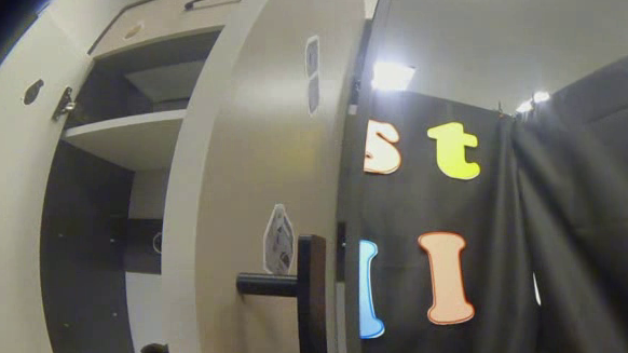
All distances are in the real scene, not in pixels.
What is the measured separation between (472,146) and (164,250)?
47.62 inches

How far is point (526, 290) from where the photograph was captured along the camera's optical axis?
0.826 metres

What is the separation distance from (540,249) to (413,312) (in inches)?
17.43

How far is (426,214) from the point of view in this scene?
3.324 ft

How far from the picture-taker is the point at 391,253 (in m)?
0.961

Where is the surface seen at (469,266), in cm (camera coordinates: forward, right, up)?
(92.1, 46.5, -30.4)

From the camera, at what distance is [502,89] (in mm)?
1291

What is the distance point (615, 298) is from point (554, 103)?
76.5 centimetres

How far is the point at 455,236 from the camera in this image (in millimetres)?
969

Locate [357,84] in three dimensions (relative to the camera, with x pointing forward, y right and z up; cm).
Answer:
(40.3, 4.3, 12.5)

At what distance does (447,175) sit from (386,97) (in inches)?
16.83

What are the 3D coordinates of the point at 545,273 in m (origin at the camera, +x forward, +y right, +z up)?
(0.774, 0.650, -0.303)

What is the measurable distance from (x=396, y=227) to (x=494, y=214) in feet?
1.123

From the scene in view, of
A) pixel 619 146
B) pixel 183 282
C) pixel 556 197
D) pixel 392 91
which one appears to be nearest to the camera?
pixel 183 282

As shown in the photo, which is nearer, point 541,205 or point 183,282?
point 183,282

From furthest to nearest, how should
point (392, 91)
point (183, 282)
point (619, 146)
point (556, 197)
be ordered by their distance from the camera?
point (392, 91), point (556, 197), point (619, 146), point (183, 282)

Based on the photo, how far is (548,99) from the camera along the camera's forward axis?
0.972 meters

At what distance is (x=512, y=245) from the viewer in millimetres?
924

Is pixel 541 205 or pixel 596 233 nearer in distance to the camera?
pixel 596 233

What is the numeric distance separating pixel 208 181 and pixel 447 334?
96.0 cm

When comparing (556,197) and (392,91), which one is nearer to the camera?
(556,197)

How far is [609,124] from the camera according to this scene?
665 mm

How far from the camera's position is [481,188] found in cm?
105.3
